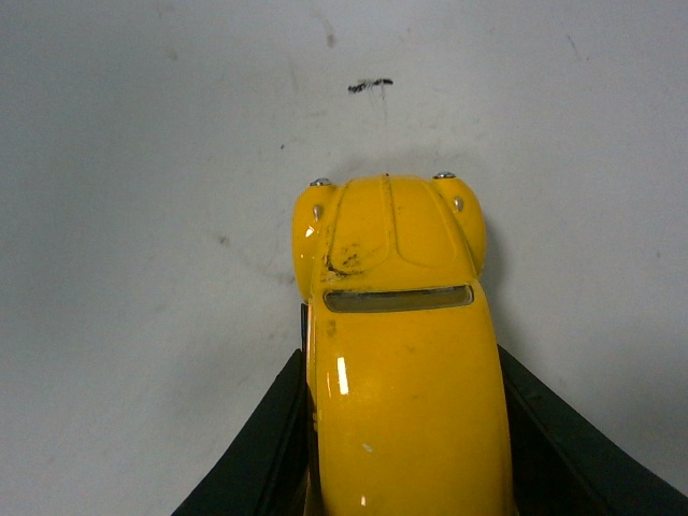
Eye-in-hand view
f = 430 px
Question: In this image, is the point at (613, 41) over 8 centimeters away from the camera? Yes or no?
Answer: yes

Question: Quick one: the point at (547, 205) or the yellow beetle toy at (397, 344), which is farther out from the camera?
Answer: point at (547, 205)

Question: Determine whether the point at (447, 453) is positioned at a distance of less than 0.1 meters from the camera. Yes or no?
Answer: yes

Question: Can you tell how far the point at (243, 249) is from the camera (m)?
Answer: 0.124

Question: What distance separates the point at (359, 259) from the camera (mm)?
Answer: 93

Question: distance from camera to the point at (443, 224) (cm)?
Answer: 9.9

